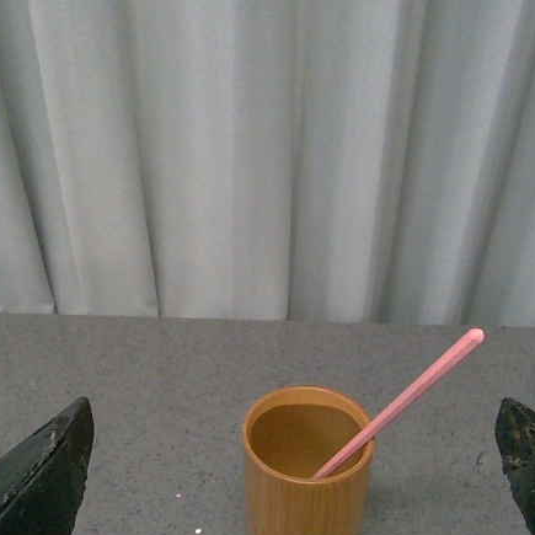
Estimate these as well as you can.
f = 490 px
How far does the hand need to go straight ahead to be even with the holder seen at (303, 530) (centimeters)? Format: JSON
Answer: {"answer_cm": 11.0}
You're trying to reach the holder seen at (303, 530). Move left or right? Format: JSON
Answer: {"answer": "right"}
